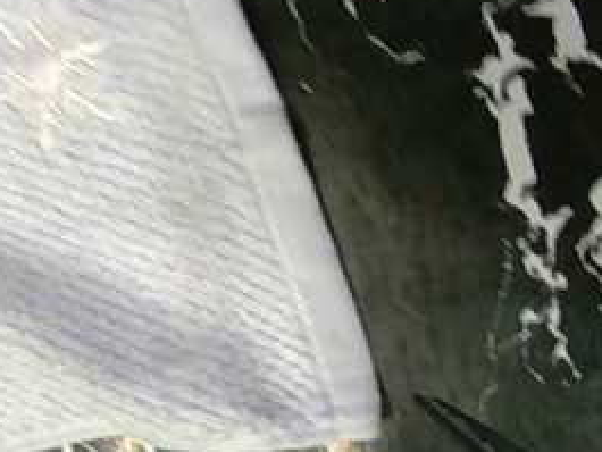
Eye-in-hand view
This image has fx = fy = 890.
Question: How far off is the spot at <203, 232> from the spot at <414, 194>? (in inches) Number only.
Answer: 2.3

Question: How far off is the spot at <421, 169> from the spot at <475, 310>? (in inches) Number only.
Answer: 1.5

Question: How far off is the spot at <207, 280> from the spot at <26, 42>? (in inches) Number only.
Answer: 3.3

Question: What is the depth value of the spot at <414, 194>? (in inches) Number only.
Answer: 8.9

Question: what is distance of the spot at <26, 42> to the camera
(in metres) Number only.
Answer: 0.248

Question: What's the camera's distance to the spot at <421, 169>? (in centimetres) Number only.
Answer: 22.3

